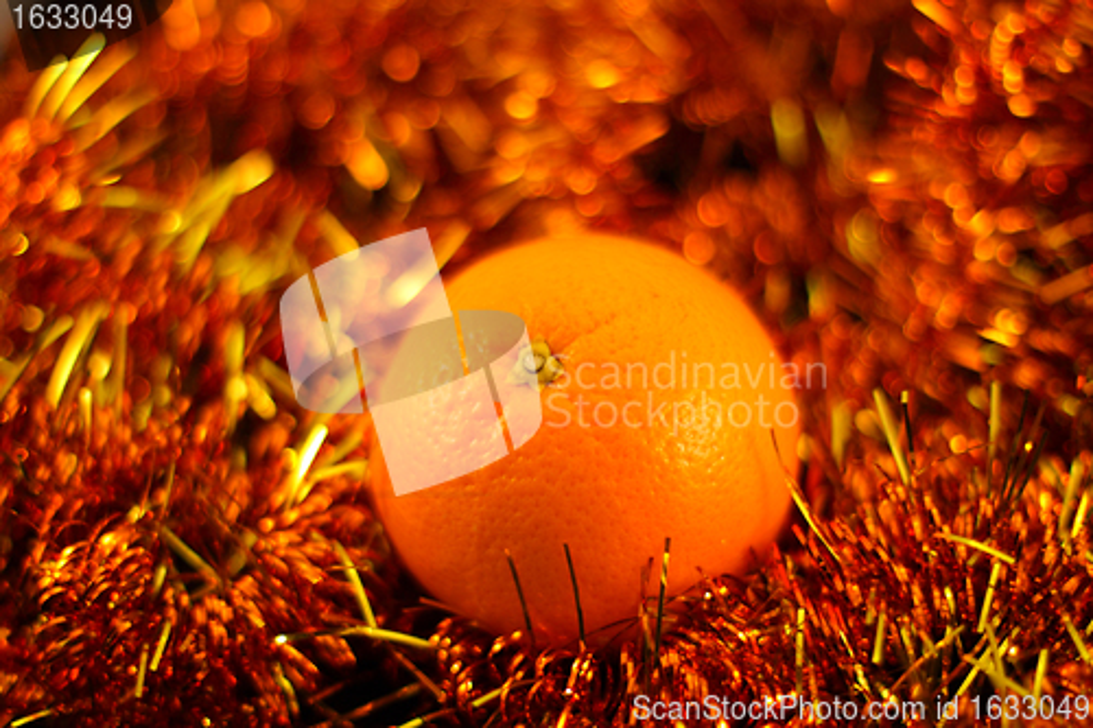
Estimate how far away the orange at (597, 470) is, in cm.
37.4
